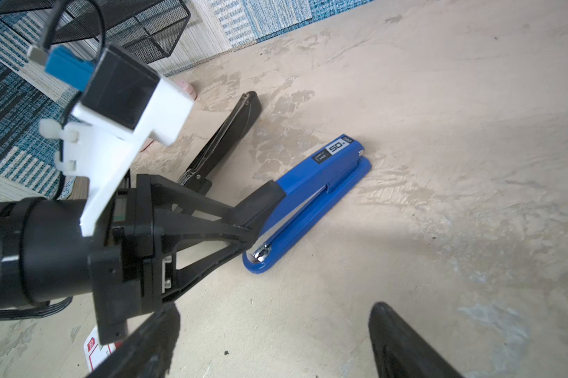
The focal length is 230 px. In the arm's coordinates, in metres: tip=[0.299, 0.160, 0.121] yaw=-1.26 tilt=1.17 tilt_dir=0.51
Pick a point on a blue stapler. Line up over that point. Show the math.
Blue stapler: at (319, 193)
Where the gripper would land: (334, 345)
Gap right in the picture ≈ 0.009 m, after correcting for the viewing angle (in raw pixels, the point is left of the landing spot)
Gap up in the picture ≈ 0.113 m
Picture right, in the arm's axes = (cos(yaw), sin(yaw)) = (cos(-1.26), sin(-1.26)) = (0.306, -0.952)
Picture up, in the arm's axes = (-sin(yaw), cos(yaw)) = (0.952, 0.306)
Move = gap right × picture right + gap up × picture up = 0.009 × (0.306, -0.952) + 0.113 × (0.952, 0.306) = (0.110, 0.026) m
Target = tip + move = (0.299, 0.160) + (0.110, 0.026) = (0.409, 0.186) m
Length of the move = √(0.110² + 0.026²) = 0.113 m
Lined up before moving (within 0.02 m)? 0.113 ≥ 0.02, so no
